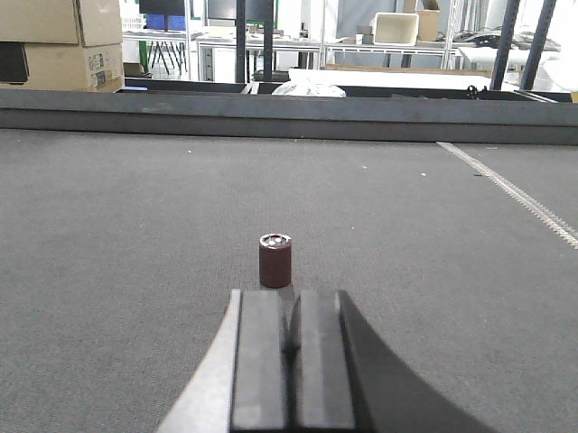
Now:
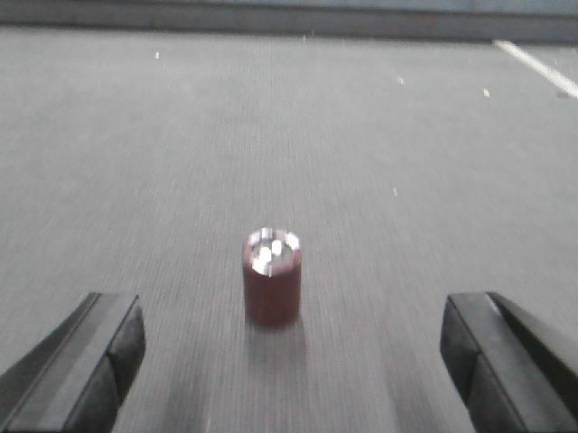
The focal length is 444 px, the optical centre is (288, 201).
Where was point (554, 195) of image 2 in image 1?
[457, 230]
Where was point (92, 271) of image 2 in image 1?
[168, 263]
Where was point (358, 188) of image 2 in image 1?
[329, 226]
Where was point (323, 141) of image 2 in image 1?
[307, 201]
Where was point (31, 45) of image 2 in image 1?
[99, 146]
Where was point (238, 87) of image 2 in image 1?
[248, 170]
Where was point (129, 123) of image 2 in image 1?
[177, 191]
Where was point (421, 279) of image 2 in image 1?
[364, 269]
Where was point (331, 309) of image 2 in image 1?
[309, 281]
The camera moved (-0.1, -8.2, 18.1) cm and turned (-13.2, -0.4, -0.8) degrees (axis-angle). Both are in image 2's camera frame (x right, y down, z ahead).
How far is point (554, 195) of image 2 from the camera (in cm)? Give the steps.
Same point in image 1: (457, 230)
Lens distortion: small
Corrected for the turn = (457, 230) rotated by (13.2, 0.4, 0.8) degrees = (463, 129)
Parallax in x = 463 - 554 = -91 px
Pixels from centre = 463 - 288 = 175 px
Depth = (focal length * move right - pixels from centre * move ahead) / parallax = (444 * (-0.1) - 175 * 18.1) / (-91) = (-44.4 - 3167.5) / (-91) = -3211.9 / (-91) = 35.3 cm
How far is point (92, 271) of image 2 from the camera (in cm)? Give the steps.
Same point in image 1: (168, 263)
Lens distortion: small
Corrected for the turn = (168, 263) rotated by (13.2, 0.4, 0.8) degrees = (172, 159)
Parallax in y = 159 - 271 = -112 px
Pixels from centre = 159 - 201 = -42 px
Depth = (focal length * move down - pixels from centre * move ahead) / parallax = (444 * (-8.2) - (-42) * 18.1) / (-112) = (-3640.8 - (-760.2)) / (-112) = -2880.6 / (-112) = 25.7 cm
